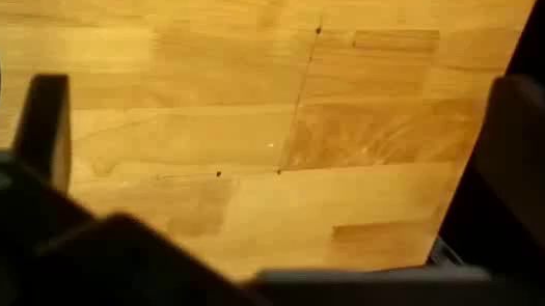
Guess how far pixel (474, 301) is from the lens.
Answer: approximately 0.101 m
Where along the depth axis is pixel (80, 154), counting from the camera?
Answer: approximately 0.592 m
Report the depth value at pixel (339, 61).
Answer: approximately 0.646 m
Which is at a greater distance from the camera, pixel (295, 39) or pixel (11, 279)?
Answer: pixel (295, 39)
